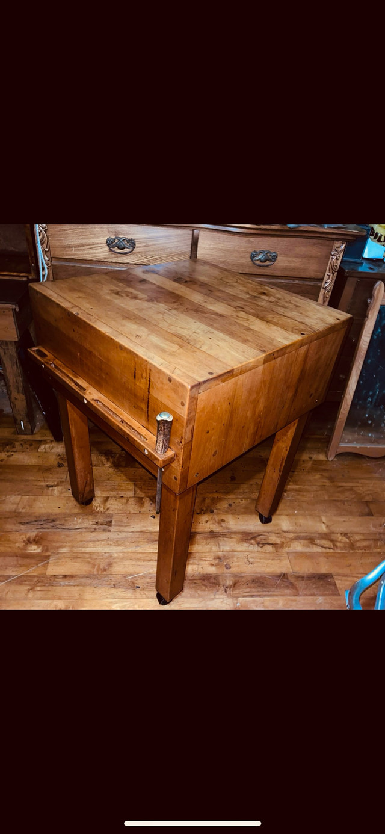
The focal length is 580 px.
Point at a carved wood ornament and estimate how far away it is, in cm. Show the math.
Pixel: (332, 271)
Opposite edges: (322, 304), (341, 240)
Span in the image = √((341 - 322)² + (304 - 240)²) = 67 px
Physical span ≈ 26.7 cm
Depth = focal length × physical span / span in the image = 580 × 26.7 / 67 = 231.1 cm
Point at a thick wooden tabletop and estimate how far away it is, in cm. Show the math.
Pixel: (194, 318)
Opposite edges: (30, 290), (341, 328)
Span in the image = √((341 - 30)² + (328 - 290)²) = 313 px
Physical span ≈ 93.2 cm
Depth = focal length × physical span / span in the image = 580 × 93.2 / 313 = 172.7 cm
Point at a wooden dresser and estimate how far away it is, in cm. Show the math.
Pixel: (209, 244)
Opposite edges: (41, 244), (341, 256)
Span in the image = √((341 - 41)² + (256 - 244)²) = 300 px
Physical span ≈ 118.3 cm
Depth = focal length × physical span / span in the image = 580 × 118.3 / 300 = 228.7 cm
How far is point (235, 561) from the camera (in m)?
2.170
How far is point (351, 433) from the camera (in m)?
2.756
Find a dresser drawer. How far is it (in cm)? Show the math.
Pixel: (119, 244)
Opposite edges: (49, 240), (189, 245)
Span in the image = √((189 - 49)² + (245 - 240)²) = 140 px
Physical span ≈ 54.3 cm
Depth = focal length × physical span / span in the image = 580 × 54.3 / 140 = 225.0 cm
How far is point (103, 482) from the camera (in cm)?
246.4
